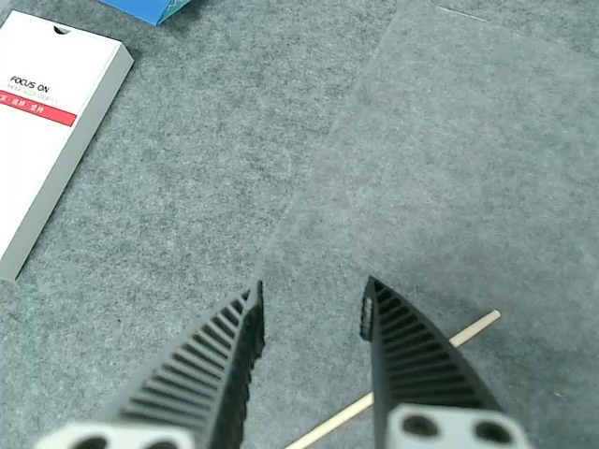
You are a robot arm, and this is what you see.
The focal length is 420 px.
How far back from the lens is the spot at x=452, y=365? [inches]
3.6 inches.
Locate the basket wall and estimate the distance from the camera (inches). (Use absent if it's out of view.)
absent
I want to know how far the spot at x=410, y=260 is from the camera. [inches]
10.8 inches.
